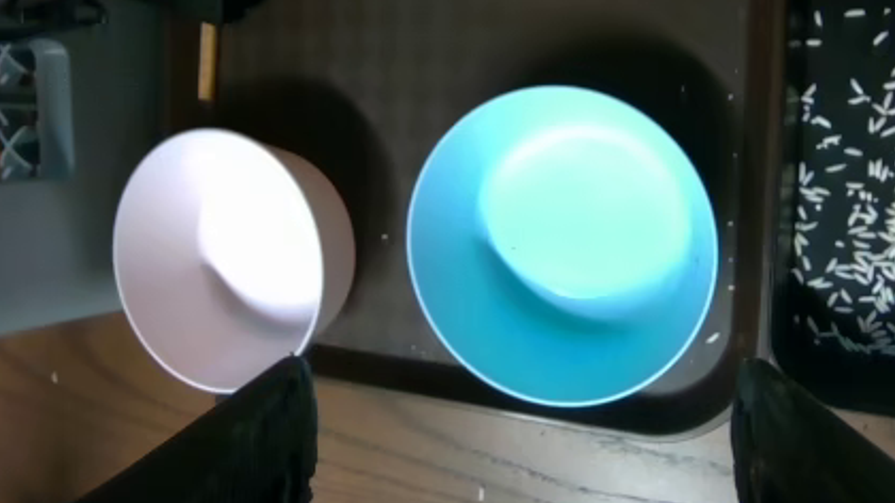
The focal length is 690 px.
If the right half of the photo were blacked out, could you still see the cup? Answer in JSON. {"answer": "yes"}
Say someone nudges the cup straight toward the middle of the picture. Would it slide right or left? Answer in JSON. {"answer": "right"}
